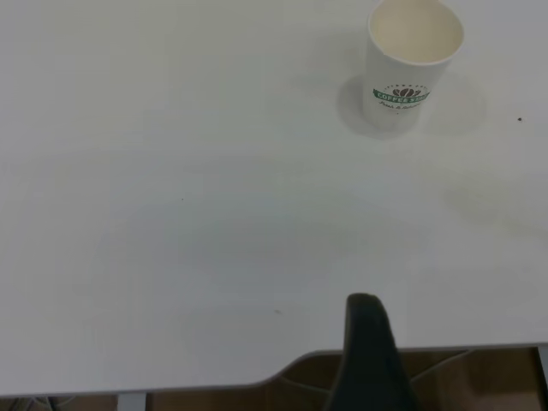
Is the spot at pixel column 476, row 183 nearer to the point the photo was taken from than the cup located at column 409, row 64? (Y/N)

N

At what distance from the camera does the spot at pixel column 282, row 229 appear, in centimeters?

49.9

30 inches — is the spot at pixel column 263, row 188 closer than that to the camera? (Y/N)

Y

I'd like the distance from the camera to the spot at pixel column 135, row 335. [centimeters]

44.9

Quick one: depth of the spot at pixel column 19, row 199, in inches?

19.8

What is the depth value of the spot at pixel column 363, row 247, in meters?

0.494

